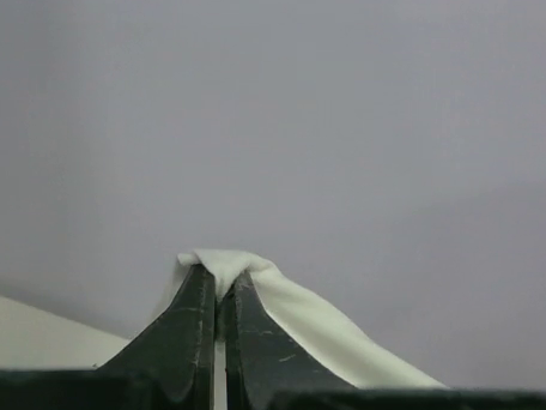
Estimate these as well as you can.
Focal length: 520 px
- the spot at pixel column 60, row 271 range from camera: 65.2 centimetres
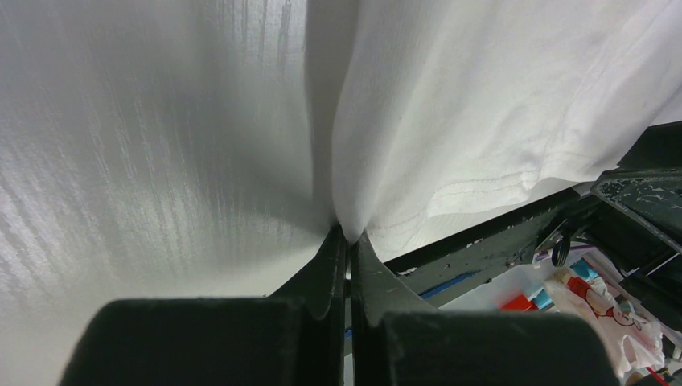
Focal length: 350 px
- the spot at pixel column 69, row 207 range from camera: 7.6 centimetres
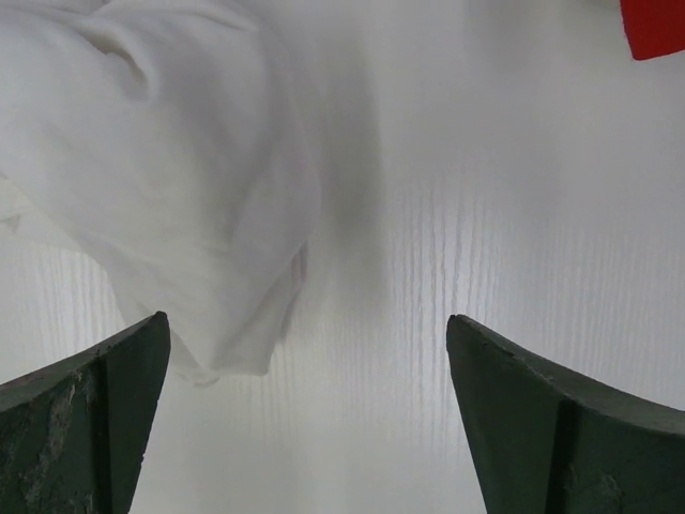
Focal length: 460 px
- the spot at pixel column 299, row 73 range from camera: 24.7 centimetres
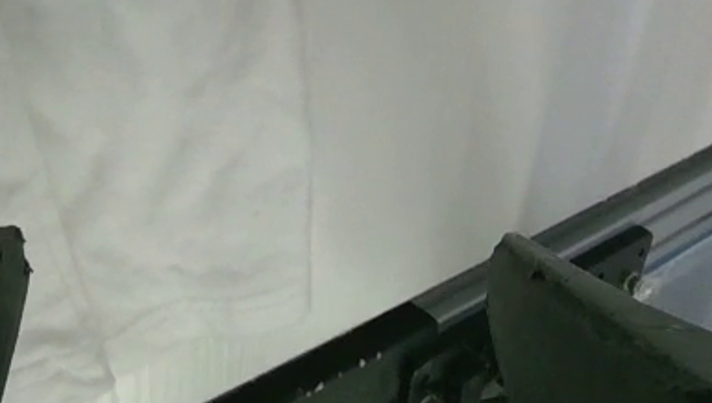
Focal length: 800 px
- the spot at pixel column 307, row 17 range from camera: 25.1 centimetres
